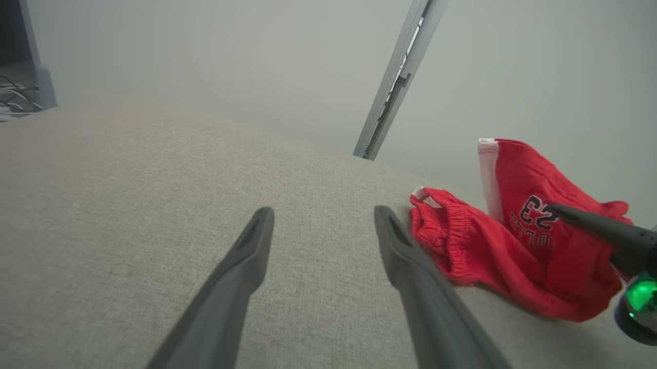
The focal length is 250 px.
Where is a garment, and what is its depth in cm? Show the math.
Position in the image: (513, 246)
Edge pixels: (498, 293), (545, 157)
Apparent size = sqrt((545 - 498)**2 + (293 - 157)**2) = 144 px
Real size ~ 14.5 cm
Depth = focal length * real size / apparent size = 250 * 14.5 / 144 = 25.2 cm
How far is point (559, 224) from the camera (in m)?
0.23
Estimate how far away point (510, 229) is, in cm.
27.1
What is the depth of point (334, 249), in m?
0.23
